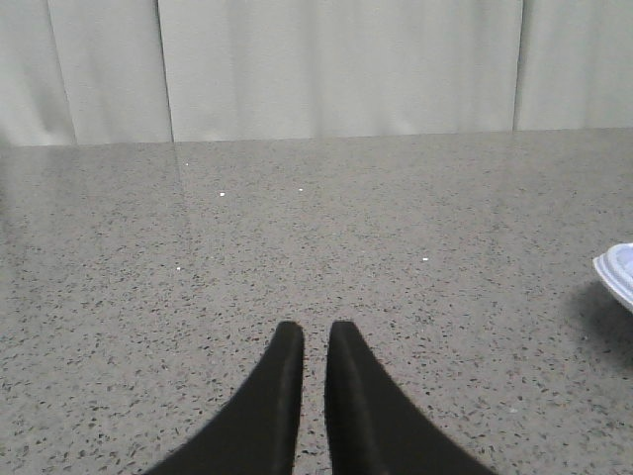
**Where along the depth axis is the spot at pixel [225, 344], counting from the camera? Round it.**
That's 25 centimeters.

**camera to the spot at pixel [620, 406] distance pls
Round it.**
21 centimeters, roughly.

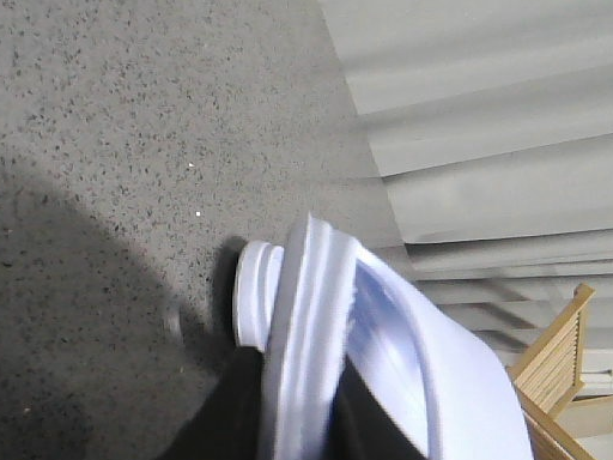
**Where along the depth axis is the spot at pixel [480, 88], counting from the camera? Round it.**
That's 68 centimeters.

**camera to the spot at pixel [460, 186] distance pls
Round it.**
85 centimeters, roughly.

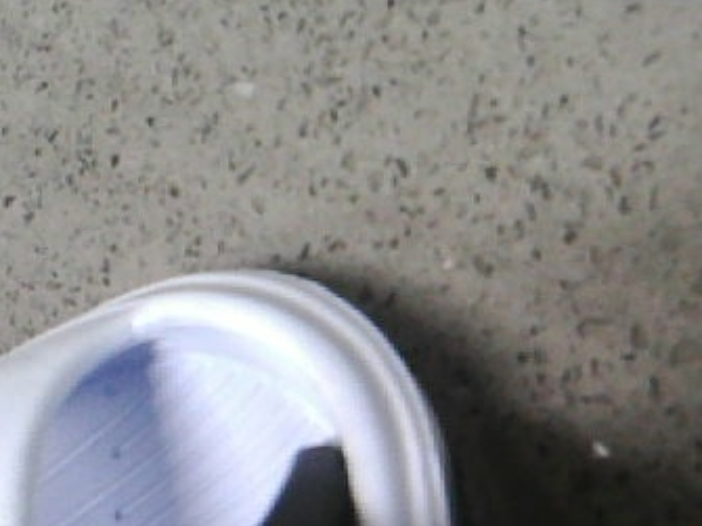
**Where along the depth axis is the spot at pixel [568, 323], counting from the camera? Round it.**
That's 13 centimeters.

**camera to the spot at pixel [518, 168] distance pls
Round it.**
14 centimeters, roughly.

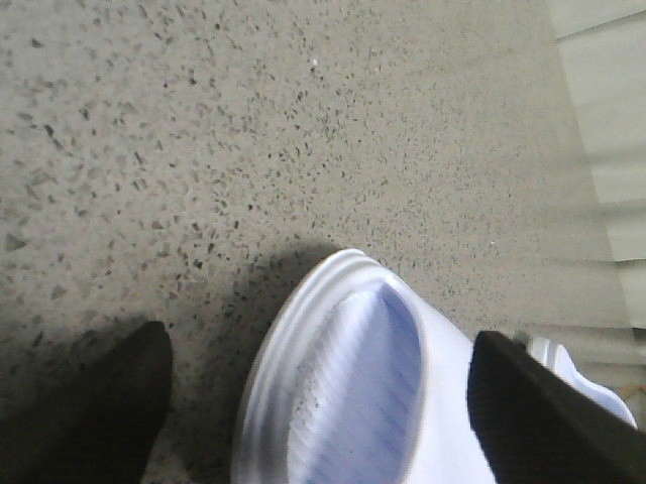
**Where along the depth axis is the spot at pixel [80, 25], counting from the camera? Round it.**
That's 12 centimeters.

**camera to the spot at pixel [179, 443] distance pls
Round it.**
13 centimeters, roughly.

